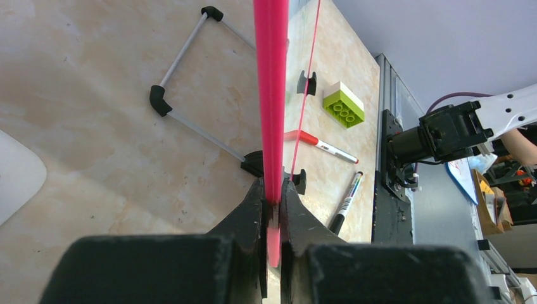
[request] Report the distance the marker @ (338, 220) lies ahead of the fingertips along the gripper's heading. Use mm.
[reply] 72 millimeters
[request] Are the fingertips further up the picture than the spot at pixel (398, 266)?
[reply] Yes
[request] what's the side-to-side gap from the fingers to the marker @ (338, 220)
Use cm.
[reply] Right 8.0 centimeters
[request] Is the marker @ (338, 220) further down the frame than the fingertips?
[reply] Yes
